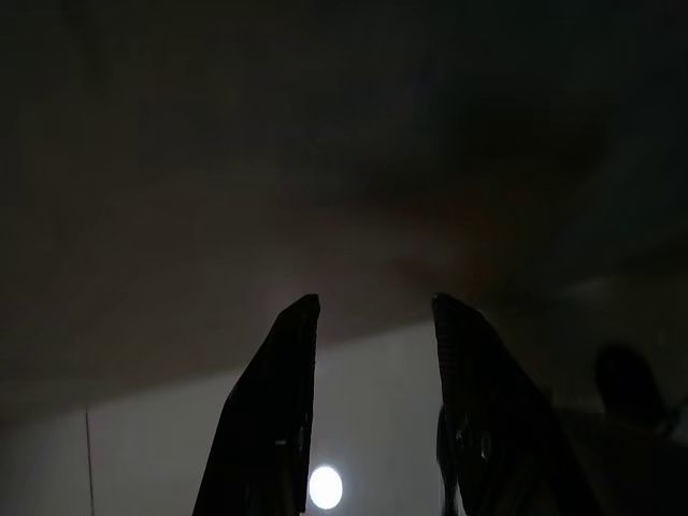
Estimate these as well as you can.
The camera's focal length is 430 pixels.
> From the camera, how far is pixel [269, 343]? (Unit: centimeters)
About 8.6 centimeters
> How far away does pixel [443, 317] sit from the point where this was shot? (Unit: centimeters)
About 9.9 centimeters
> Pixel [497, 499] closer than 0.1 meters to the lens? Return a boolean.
True
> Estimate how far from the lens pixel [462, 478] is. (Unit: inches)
About 3.1 inches
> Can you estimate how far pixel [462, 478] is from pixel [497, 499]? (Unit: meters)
About 0.011 meters
